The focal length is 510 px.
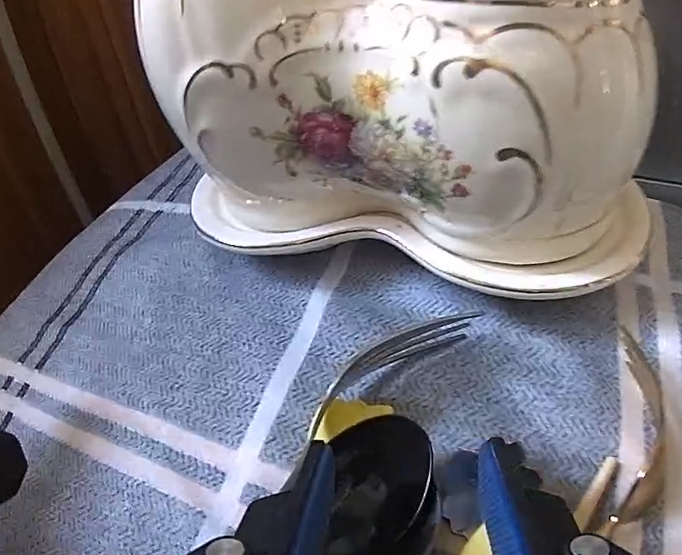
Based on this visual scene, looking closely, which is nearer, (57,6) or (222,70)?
(222,70)

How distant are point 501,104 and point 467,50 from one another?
15 millimetres

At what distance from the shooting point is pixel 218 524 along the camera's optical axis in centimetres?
13.0

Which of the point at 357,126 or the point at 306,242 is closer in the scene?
the point at 357,126

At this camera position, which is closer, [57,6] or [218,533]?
[218,533]

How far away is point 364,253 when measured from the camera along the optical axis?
0.203m

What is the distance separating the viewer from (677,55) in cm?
27.1

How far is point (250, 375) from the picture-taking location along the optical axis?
6.65 inches

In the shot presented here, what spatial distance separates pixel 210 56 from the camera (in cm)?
13.5

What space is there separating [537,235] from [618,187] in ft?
0.098

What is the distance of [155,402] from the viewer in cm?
16.7

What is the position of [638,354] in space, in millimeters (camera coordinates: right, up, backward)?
(98, -24, -145)

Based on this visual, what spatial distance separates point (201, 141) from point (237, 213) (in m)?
0.038

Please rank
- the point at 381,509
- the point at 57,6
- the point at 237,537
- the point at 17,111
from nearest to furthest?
the point at 237,537, the point at 381,509, the point at 57,6, the point at 17,111

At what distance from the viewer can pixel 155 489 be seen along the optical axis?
14.2 centimetres

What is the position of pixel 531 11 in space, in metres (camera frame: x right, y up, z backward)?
(0.041, 0.062, -0.099)

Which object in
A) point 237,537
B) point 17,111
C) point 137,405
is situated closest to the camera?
point 237,537

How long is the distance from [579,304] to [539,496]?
0.314 feet

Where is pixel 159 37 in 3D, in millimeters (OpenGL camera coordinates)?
(-58, 75, -139)

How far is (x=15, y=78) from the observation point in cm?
42.8

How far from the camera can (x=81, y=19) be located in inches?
14.91

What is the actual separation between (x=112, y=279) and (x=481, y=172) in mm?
177

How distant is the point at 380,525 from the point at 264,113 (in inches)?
4.71
